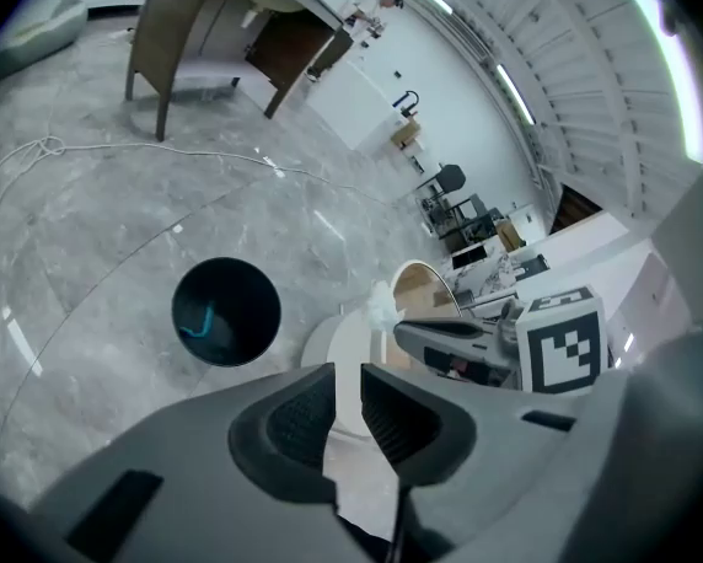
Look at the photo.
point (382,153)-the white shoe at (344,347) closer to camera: white shoe at (344,347)
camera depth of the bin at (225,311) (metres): 0.47
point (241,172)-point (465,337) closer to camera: point (465,337)
